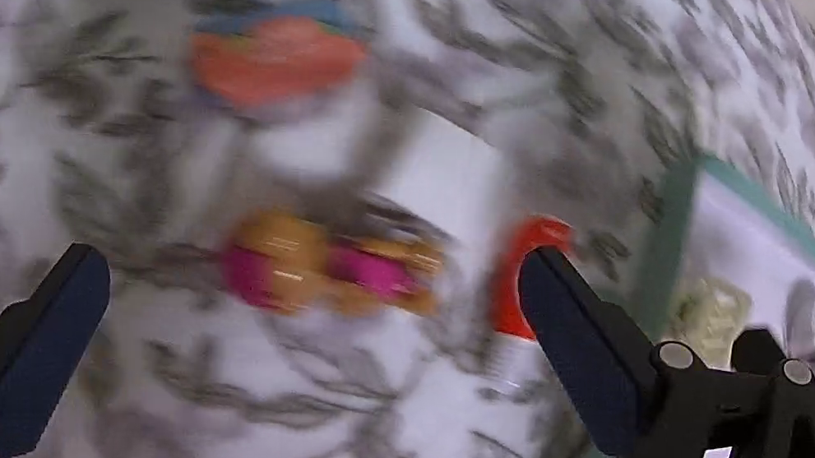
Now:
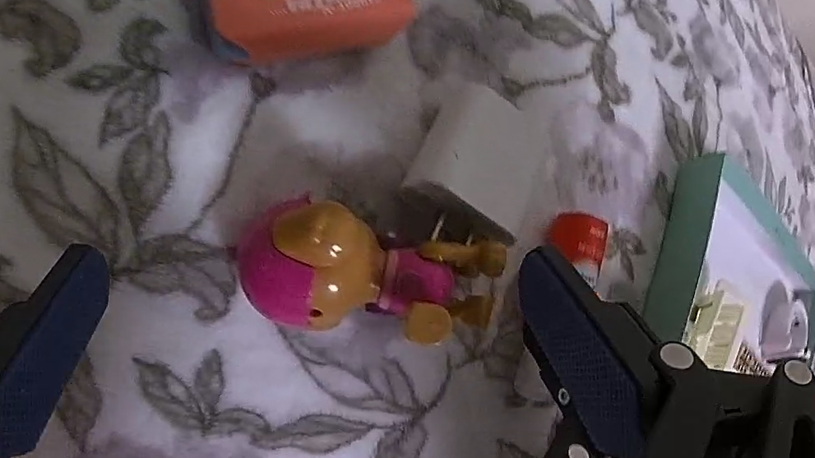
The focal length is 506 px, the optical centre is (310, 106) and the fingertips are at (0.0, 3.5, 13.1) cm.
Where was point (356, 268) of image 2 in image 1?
[307, 264]
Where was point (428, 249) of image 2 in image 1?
[368, 247]
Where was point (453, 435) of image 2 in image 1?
[427, 424]
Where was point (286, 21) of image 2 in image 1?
[258, 73]
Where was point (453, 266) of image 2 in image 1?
[395, 261]
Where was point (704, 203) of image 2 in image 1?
[682, 203]
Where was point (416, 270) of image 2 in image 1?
[357, 264]
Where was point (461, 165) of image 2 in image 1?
[408, 180]
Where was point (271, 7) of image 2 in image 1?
[245, 63]
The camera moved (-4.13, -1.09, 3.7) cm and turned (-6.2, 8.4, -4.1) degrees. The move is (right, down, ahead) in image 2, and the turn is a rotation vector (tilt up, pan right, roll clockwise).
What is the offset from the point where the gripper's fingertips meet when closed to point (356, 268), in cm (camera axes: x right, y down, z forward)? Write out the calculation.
Same point in image 1: (307, 264)
Lens distortion: small
Without the rotation = (307, 264) rotated by (6.2, -8.4, 4.1) degrees = (224, 204)
Shift in x = 224 - 356 = -132 px
Pixels from centre = 224 - 310 = -86 px
Depth = (focal length * move right - pixels from centre * move ahead) / shift = (506 * (-4.13) - (-86) * 3.7) / (-132) = (-2089.78 - (-318.2)) / (-132) = -1771.58 / (-132) = 13.4 cm
Right of the camera = (x - centre x) * depth / focal length = (356 - 310) * 13.4 / 506 = 1.2 cm
Down from the camera = (y - centre y) * depth / focal length = (268 - 106) * 13.4 / 506 = 4.3 cm
From the fingertips = (right, down, depth) - fingertips = (1.2, 4.3, 13.4) - (0.0, 3.5, 13.1) = (1.2, 0.8, 0.3) cm
Would the fingertips close on that exact spot? maybe
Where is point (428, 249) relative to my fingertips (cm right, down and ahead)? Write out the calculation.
Same point in image 1: (368, 247)
Lens distortion: small
Without the rotation = (368, 247) rotated by (6.2, -8.4, 4.1) degrees = (285, 190)
Shift in x = 285 - 428 = -143 px
Pixels from centre = 285 - 310 = -25 px
Depth = (focal length * move right - pixels from centre * move ahead) / shift = (506 * (-4.13) - (-25) * 3.7) / (-143) = (-2089.78 - (-92.5)) / (-143) = -1997.28 / (-143) = 14.0 cm
Right of the camera: about 3.4 cm
Down from the camera: about 4.1 cm
From the fingertips = (right, down, depth) - fingertips = (3.4, 4.1, 14.0) - (0.0, 3.5, 13.1) = (3.4, 0.6, 0.9) cm
Would the fingertips close on that exact spot? maybe
